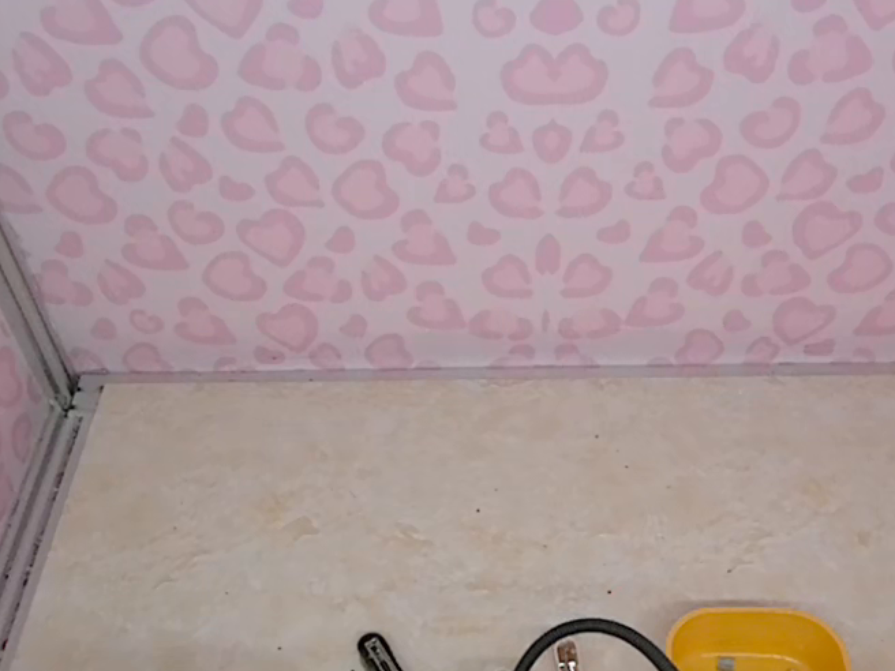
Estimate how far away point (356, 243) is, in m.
1.130
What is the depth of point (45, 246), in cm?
112.4
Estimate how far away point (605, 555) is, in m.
1.069
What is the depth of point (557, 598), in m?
1.034
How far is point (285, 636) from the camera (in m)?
1.012
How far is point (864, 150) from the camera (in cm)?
104.4
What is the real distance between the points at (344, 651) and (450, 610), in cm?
11.3
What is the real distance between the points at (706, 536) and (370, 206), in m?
0.503
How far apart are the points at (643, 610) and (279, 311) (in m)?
0.545
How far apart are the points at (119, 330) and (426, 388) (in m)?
0.372
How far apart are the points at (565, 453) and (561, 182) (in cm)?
30.1
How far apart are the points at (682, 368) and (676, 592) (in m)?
0.341
